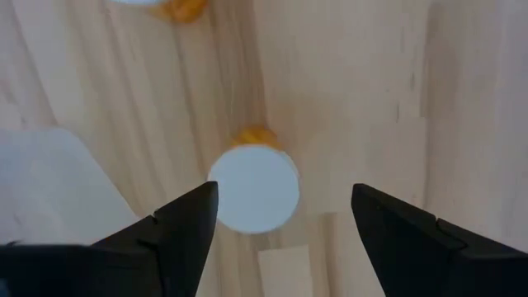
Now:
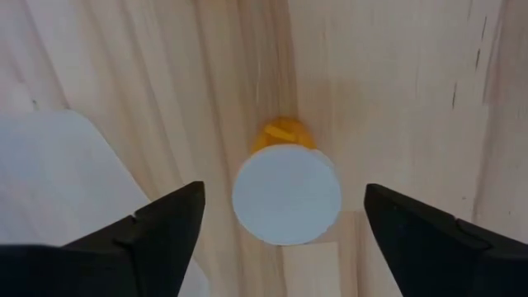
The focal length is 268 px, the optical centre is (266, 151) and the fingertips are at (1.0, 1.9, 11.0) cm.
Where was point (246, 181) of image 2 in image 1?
[221, 180]
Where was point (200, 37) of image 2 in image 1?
[180, 59]
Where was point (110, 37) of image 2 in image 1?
[99, 61]
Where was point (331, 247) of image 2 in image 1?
[302, 251]
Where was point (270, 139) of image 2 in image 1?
[242, 143]
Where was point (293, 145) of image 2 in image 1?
[261, 145]
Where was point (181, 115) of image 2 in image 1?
[163, 128]
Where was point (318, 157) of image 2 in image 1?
[284, 158]
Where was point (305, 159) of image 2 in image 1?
[272, 160]
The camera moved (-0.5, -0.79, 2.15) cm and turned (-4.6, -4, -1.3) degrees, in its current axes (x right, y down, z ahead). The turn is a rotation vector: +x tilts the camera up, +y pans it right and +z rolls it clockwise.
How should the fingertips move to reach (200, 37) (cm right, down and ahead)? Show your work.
In image 1: (180, 59)
Lens distortion: small
Without the rotation = (180, 59) rotated by (4.6, 4, 1.3) degrees = (200, 35)
Disparity in y = 35 − 37 = -2 px, too small to triangulate
Estimated depth ≈ 14.8 cm
Right of the camera = (x − centre x) × depth / focal length = (200 − 266) × 14.8 / 268 = -3.6 cm
Down from the camera = (y − centre y) × depth / focal length = (37 − 151) × 14.8 / 268 = -6.3 cm
Offset = (right, down, depth) − fingertips = (-3.6, -6.3, 14.8) − (1.0, 1.9, 11.0) = (-4.6, -8.2, 3.8) cm
Is that point where the fingertips would close? no
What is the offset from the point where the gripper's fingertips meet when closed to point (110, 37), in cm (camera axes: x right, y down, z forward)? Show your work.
In image 1: (99, 61)
Lens distortion: small
Without the rotation = (99, 61) rotated by (4.6, 4, 1.3) degrees = (122, 37)
Disparity in x = 122 − 110 = 12 px
Pixels from centre = 122 − 266 = -144 px
Depth = (focal length × move right − pixels from centre × move ahead) / disparity = (268 × (-0.5) − (-144) × 2.15) / 12 = (-134 − (-309.6)) / 12 = 175.6 / 12 = 14.6 cm
Right of the camera = (x − centre x) × depth / focal length = (110 − 266) × 14.6 / 268 = -8.5 cm
Down from the camera = (y − centre y) × depth / focal length = (37 − 151) × 14.6 / 268 = -6.2 cm
Offset = (right, down, depth) − fingertips = (-8.5, -6.2, 14.6) − (1.0, 1.9, 11.0) = (-9.5, -8.1, 3.6) cm
Is that point where the fingertips would close? no
